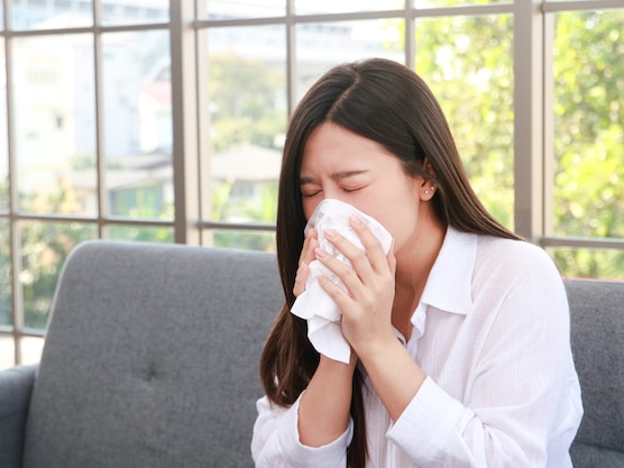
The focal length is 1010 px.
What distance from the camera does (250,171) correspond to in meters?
5.05

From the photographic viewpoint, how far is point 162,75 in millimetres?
3616

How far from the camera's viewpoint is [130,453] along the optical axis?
7.28 feet

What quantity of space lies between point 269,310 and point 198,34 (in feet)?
3.57

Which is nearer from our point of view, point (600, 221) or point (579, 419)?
point (579, 419)

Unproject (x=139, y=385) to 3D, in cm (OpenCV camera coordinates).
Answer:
(-39, 34, 226)

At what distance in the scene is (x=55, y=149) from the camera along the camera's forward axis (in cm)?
373

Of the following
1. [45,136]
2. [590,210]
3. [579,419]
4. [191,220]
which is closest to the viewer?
[579,419]

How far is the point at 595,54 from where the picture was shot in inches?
209

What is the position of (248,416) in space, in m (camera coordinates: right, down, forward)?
(-0.13, 0.38, 2.10)

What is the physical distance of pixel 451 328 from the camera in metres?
1.52

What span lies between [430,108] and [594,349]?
55 centimetres

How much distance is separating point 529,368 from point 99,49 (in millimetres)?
2094

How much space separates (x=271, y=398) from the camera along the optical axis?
5.46ft

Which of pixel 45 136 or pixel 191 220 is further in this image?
pixel 45 136

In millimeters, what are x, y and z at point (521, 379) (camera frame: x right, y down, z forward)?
(282, 197, 1368)

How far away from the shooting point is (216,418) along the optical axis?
6.99ft

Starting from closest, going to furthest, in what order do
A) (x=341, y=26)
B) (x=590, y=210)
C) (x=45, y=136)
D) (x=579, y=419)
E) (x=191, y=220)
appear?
(x=579, y=419) → (x=191, y=220) → (x=45, y=136) → (x=341, y=26) → (x=590, y=210)

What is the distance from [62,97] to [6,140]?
10.2 inches

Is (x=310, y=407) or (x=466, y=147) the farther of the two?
(x=466, y=147)

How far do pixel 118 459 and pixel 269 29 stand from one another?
3.01 meters

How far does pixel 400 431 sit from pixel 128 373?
1072 millimetres

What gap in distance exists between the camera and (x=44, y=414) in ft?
7.76
